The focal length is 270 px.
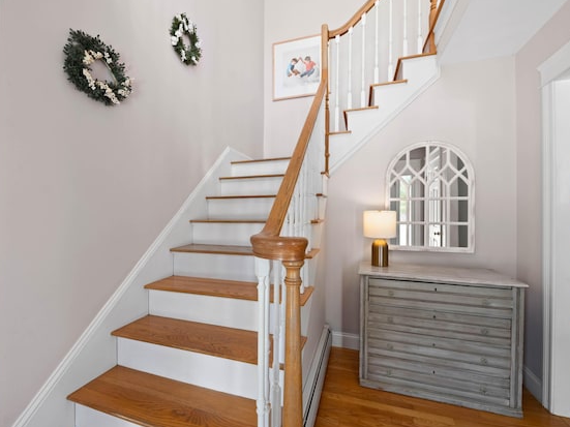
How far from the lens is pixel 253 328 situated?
1.47m

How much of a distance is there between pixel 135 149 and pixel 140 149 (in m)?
0.04

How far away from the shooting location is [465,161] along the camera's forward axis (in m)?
2.23

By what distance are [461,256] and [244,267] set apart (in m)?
1.74

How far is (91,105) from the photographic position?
1377mm

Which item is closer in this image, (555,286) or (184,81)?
(555,286)

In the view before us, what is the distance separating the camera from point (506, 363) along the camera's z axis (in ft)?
5.70

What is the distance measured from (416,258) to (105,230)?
2259 millimetres

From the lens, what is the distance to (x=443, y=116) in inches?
89.4

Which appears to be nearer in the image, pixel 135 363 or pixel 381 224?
pixel 135 363

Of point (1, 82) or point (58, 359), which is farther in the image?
point (58, 359)

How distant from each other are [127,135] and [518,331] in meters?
2.64

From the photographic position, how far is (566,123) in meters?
1.72

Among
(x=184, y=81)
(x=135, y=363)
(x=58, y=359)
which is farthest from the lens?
(x=184, y=81)

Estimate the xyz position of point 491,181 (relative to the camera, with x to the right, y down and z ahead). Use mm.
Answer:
(1588, -247, 2201)

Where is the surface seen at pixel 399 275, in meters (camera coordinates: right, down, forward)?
(0.77, 0.42, 1.89)

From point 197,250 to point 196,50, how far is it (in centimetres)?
163

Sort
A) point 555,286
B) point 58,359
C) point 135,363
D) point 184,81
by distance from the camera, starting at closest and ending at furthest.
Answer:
1. point 58,359
2. point 135,363
3. point 555,286
4. point 184,81

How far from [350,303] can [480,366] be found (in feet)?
3.17

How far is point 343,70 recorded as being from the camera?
323 centimetres

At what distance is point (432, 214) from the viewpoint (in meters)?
2.30

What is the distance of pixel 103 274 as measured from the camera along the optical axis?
1428 millimetres

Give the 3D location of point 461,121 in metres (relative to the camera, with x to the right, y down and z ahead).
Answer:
(1.39, -0.73, 2.24)
